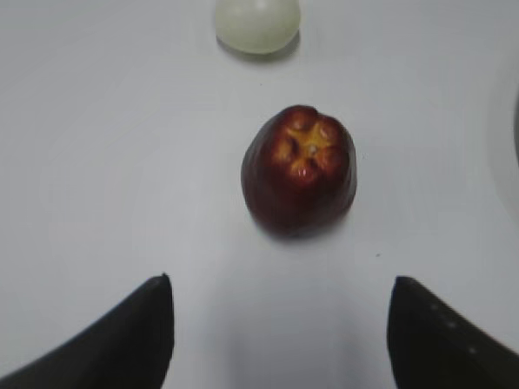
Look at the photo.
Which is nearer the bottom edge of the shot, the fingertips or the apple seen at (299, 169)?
The fingertips
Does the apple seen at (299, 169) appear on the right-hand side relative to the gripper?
Yes
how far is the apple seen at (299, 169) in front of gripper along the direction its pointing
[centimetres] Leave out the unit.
10.7
